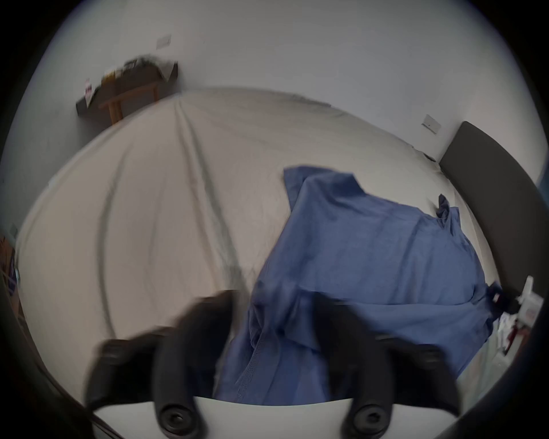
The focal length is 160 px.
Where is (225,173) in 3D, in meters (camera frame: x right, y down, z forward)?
(-0.081, -0.078, 0.256)

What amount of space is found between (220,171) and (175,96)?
37.06 inches

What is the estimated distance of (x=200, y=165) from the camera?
10.25 inches

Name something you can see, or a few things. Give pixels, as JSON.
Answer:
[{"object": "small cluttered wooden table", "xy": [134, 87]}]

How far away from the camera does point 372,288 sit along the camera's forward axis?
15.6 cm

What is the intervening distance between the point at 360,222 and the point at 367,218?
0.79 inches

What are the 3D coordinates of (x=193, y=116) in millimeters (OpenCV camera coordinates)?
(-265, -341, 420)

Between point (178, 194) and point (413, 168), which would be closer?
point (178, 194)

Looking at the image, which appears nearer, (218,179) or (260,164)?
(218,179)

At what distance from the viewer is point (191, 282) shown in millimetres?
147

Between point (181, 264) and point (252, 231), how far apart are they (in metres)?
0.09

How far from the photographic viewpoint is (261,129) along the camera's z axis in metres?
0.39

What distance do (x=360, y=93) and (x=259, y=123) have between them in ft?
2.91

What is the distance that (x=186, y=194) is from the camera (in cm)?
21.5

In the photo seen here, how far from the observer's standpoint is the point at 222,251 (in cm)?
17.5

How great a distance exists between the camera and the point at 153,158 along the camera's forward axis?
258 millimetres

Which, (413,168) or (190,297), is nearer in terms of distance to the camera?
(190,297)

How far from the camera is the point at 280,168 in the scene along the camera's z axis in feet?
0.94
